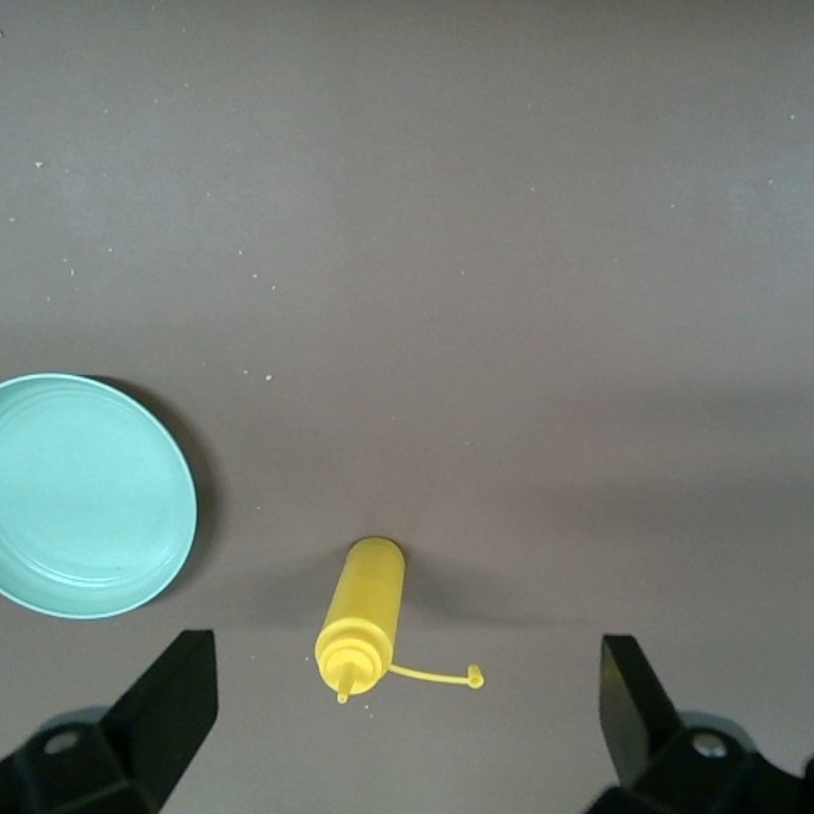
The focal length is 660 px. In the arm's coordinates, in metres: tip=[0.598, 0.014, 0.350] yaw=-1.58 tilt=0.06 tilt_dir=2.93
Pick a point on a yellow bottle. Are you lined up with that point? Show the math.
Yellow bottle: at (362, 616)
Spot straight below the gripper: (445, 406)
Gap right in the image: about -0.049 m
Gap up in the image: about -0.103 m
Image right, in the arm's axes = (cos(yaw), sin(yaw)) = (cos(-1.58), sin(-1.58)) = (-0.009, -1.000)
Image up, in the arm's axes = (-sin(yaw), cos(yaw)) = (1.000, -0.009)
Move = gap right * image right + gap up * image up = -0.049 * (-0.009, -1.000) + (-0.103) * (1.000, -0.009) = (-0.103, 0.050) m
Goal = tip + move = (0.598, 0.014) + (-0.103, 0.050) = (0.495, 0.064) m
Distance to move = sqrt((-0.103)^2 + 0.050^2) = 0.114 m
Lined up (within 0.02 m)? 0.114 >= 0.02, so no
